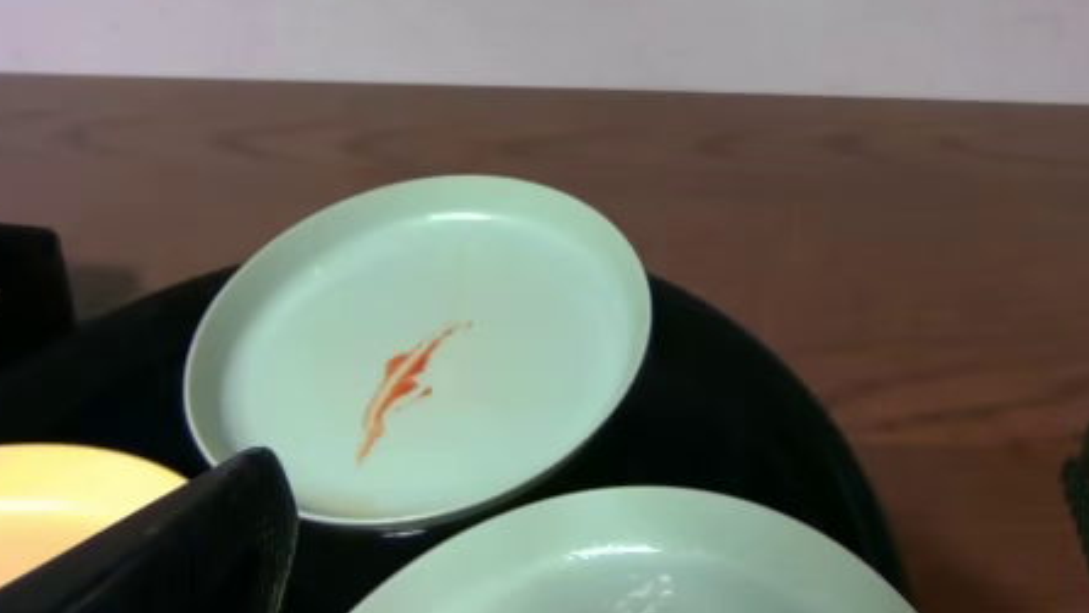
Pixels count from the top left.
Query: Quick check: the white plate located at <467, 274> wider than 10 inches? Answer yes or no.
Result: no
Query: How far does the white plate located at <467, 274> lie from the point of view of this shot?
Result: Around 14.2 inches.
